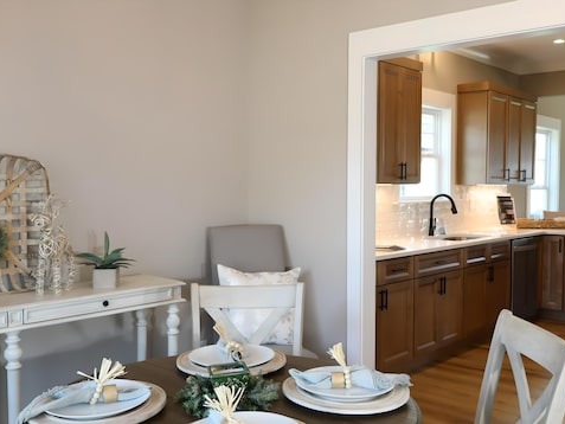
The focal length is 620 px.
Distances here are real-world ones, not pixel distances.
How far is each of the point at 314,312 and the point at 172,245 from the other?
94 cm

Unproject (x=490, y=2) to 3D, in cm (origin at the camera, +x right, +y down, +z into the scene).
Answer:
(99, -99, 291)

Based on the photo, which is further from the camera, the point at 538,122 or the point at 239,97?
the point at 538,122

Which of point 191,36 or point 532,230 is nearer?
point 191,36

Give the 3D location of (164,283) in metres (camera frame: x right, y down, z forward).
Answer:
(-0.59, 0.36, 3.13)

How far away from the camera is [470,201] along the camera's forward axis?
6.08m

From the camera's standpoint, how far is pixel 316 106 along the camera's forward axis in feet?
12.1

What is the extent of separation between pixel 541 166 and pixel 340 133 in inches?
217

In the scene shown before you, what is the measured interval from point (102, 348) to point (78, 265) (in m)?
0.48

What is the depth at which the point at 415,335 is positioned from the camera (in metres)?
4.35

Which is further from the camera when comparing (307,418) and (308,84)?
(308,84)

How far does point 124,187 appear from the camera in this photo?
11.3 feet

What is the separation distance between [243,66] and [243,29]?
0.80 ft

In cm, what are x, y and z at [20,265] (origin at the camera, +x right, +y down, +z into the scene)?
(-121, 25, 289)

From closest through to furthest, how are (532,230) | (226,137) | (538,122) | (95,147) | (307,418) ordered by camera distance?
(307,418) → (95,147) → (226,137) → (532,230) → (538,122)

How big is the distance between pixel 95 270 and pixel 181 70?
4.50ft

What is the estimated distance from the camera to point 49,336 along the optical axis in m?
3.10

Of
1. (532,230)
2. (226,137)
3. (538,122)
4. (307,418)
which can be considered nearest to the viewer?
(307,418)

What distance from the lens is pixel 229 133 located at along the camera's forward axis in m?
4.01

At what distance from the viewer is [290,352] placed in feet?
10.4

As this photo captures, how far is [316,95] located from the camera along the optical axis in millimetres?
3686

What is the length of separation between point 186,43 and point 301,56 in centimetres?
69

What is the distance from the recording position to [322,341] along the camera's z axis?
3.72 m
